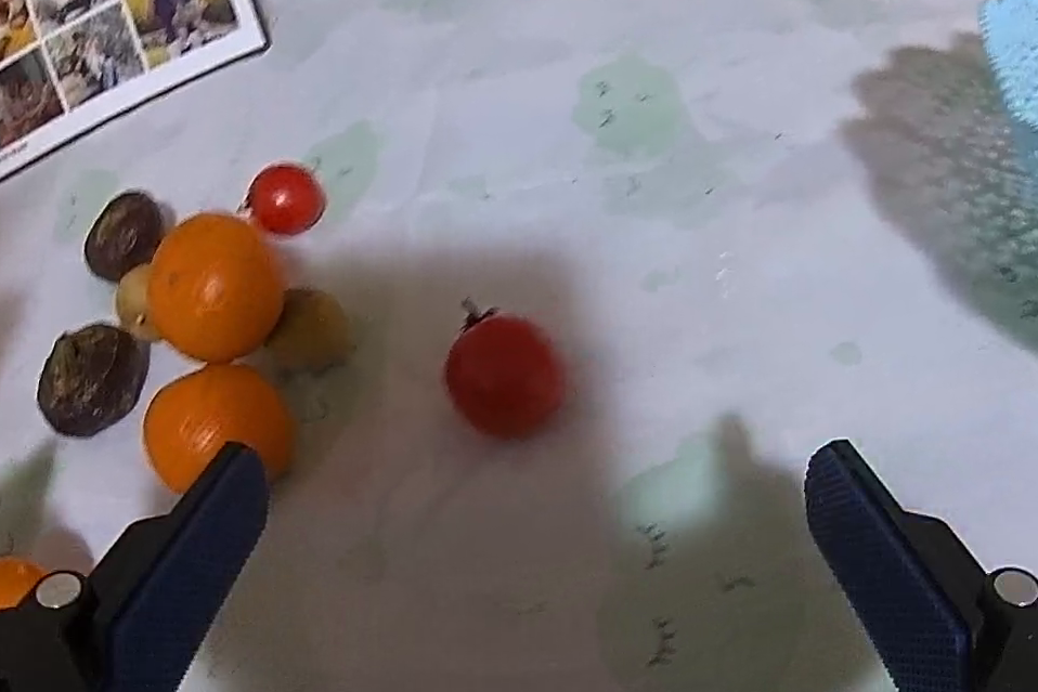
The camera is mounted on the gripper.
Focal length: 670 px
the lone tomato_width - 2.9 cm
closer one (the photo calendar, the lone tomato) - the lone tomato
